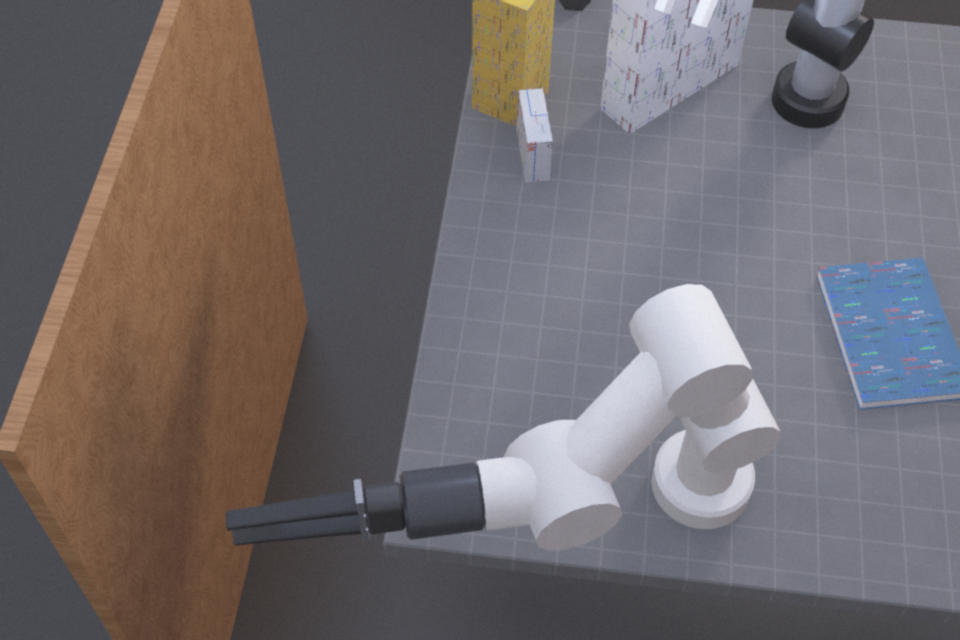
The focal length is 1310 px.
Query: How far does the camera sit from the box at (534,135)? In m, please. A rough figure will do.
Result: 1.5 meters
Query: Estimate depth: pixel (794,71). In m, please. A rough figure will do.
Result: 1.6 meters
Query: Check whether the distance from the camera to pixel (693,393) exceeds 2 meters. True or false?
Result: false
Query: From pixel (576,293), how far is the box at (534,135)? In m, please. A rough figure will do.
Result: 0.2 meters
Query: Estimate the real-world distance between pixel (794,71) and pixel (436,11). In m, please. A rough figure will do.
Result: 1.5 meters
